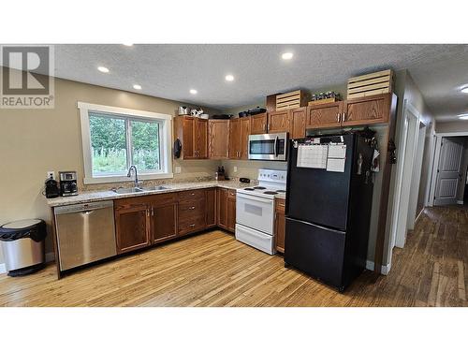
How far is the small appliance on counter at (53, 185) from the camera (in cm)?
251.8
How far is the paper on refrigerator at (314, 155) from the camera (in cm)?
228.9
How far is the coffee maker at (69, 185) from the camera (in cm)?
266.0
